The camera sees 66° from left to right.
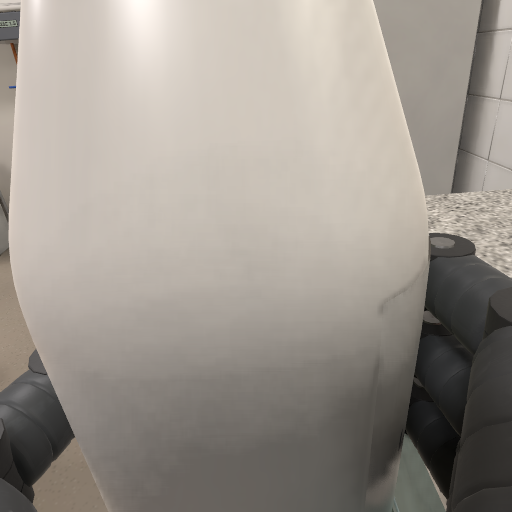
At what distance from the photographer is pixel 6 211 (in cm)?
270.0

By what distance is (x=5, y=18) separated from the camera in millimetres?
1943

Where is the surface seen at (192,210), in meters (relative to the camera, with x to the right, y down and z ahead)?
(-0.008, -0.005, 0.047)

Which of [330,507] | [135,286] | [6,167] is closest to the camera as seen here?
[135,286]

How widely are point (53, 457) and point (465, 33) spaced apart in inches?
48.12

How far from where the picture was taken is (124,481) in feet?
0.221

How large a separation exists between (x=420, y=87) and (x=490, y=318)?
44.79 inches

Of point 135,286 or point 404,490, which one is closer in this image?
point 135,286

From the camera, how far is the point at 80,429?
66mm

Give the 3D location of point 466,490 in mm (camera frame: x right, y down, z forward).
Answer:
(25, 28, 47)

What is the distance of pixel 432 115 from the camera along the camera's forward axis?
1071mm

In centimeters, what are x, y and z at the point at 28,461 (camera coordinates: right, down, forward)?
(-4.9, 4.5, 8.5)

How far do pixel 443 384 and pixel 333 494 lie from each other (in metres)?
0.042

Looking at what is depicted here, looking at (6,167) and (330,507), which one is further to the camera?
(6,167)

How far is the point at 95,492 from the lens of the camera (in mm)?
1100

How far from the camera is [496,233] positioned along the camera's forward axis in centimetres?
35.0

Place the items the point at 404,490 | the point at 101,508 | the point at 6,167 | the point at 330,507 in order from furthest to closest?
1. the point at 6,167
2. the point at 101,508
3. the point at 404,490
4. the point at 330,507

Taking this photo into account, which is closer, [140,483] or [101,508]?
[140,483]

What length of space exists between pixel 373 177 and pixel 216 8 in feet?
0.090

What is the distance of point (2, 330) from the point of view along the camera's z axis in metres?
1.835

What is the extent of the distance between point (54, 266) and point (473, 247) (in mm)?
94

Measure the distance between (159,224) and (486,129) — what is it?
122.3 cm

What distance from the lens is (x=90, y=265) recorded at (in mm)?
49
